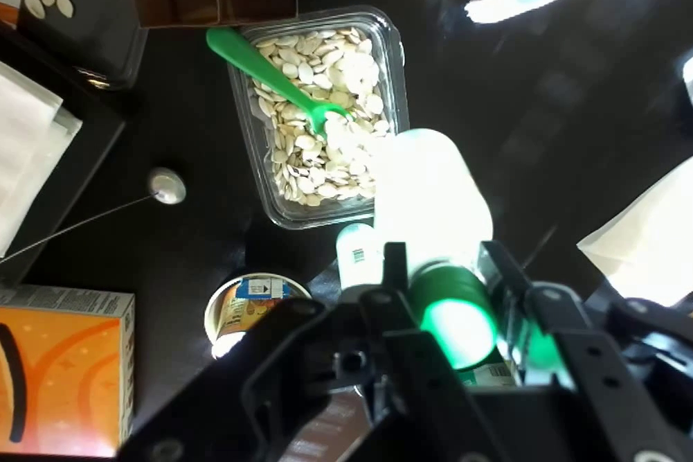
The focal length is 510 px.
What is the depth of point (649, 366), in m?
0.118
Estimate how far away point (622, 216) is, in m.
0.580
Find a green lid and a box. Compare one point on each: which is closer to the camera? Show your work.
Green lid: pixel (448, 303), depth ≈ 14.1 cm
Box: pixel (21, 350), depth ≈ 53.0 cm
Depths: 14.1 < 53.0
Answer: green lid
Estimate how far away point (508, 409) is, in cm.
9.1
